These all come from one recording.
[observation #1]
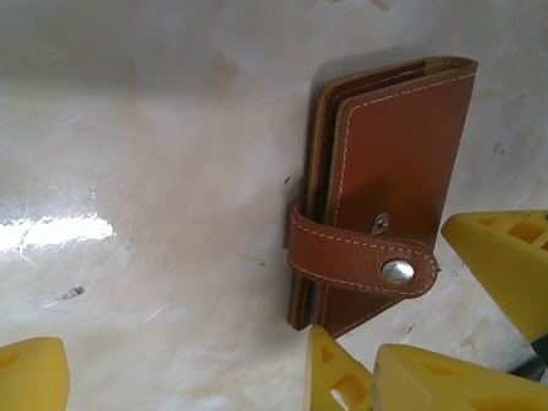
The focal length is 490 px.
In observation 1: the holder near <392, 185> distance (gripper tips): 108 millimeters.
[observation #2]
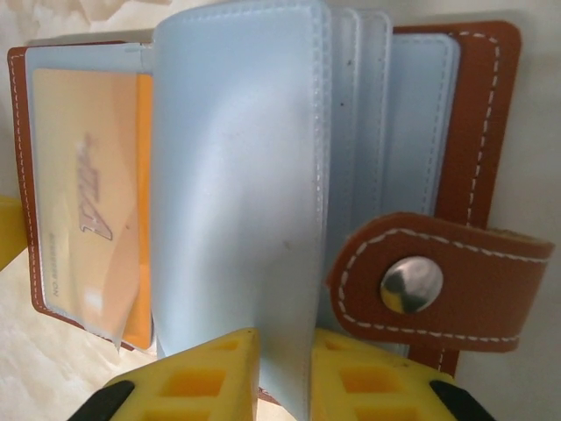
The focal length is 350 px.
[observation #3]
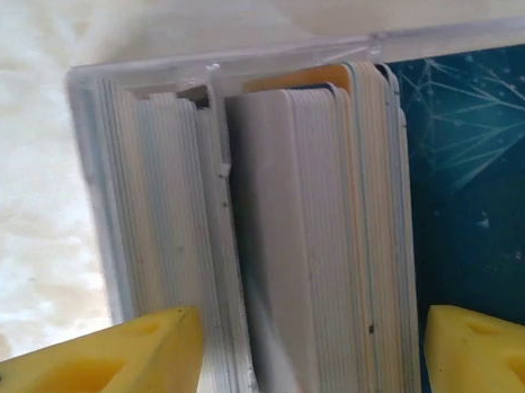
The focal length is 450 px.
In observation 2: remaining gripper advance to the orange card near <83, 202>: 36 millimeters.
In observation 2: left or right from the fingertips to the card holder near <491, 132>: Right.
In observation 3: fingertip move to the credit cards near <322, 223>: Right: 1 millimeter, up: 29 millimeters and back: 5 millimeters.
